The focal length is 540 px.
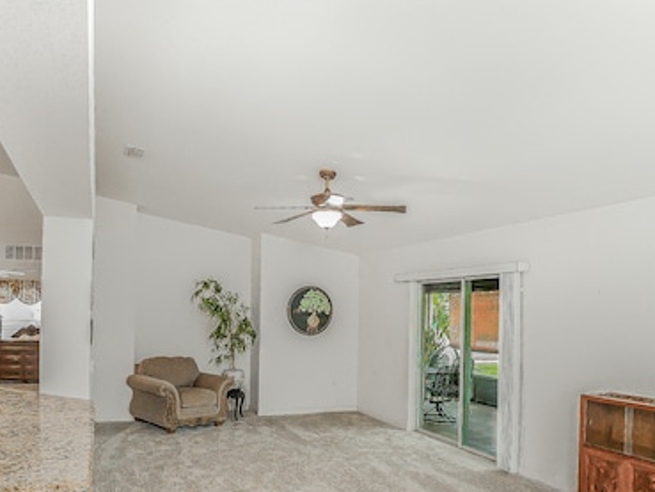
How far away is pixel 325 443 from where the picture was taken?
5697mm

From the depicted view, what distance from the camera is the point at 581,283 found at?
4587 mm

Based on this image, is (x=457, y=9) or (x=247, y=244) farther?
(x=247, y=244)

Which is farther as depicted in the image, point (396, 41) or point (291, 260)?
point (291, 260)

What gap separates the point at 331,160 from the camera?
161 inches

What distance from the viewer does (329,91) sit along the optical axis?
305 cm

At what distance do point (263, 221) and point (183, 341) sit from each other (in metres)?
2.08

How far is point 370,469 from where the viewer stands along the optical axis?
4.79 metres

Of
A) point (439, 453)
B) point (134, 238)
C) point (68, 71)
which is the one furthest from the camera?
point (134, 238)

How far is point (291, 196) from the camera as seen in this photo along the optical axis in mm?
5224

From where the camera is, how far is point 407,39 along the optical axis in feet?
8.29

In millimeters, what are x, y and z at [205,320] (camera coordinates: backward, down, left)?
(-7293, 1045, 1718)

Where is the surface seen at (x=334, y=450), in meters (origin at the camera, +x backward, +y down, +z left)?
(-5.42, 2.10, -0.06)

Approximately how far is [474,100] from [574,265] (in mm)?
2240

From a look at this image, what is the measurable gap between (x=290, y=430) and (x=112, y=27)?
16.1ft

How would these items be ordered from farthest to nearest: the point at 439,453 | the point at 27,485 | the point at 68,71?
the point at 439,453
the point at 68,71
the point at 27,485

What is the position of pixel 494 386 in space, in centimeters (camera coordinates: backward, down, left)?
(-639, 164, -189)

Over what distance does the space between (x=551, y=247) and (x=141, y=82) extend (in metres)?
3.57

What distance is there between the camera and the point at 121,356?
21.0 feet

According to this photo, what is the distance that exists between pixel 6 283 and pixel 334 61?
4913mm

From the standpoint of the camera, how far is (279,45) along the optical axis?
2.64 meters

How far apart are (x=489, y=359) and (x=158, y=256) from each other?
14.0 feet

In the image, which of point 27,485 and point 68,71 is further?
point 68,71
